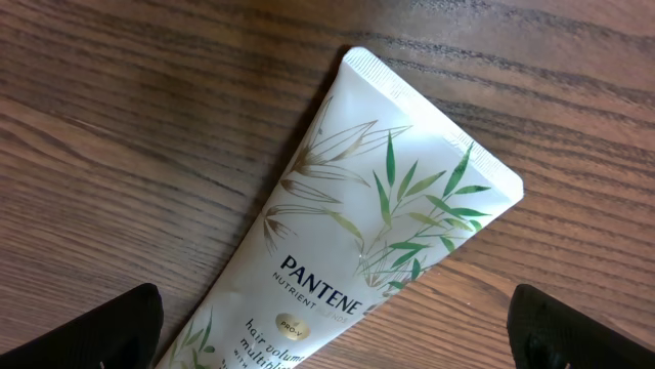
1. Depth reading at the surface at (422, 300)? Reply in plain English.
Its depth is about 0.161 meters.
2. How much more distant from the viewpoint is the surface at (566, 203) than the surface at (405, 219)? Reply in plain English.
0.025 meters more distance.
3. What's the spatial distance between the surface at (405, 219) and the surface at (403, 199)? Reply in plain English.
Looks like 0.007 meters.
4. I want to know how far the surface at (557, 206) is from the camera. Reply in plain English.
The depth is 0.136 meters.
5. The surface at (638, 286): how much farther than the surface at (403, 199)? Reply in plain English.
Something like 0.046 meters.
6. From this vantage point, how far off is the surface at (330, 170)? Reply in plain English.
Estimated at 0.106 meters.
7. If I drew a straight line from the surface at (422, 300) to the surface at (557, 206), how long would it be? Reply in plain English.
About 0.073 meters.
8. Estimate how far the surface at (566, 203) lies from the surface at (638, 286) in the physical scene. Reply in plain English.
Roughly 0.066 meters.
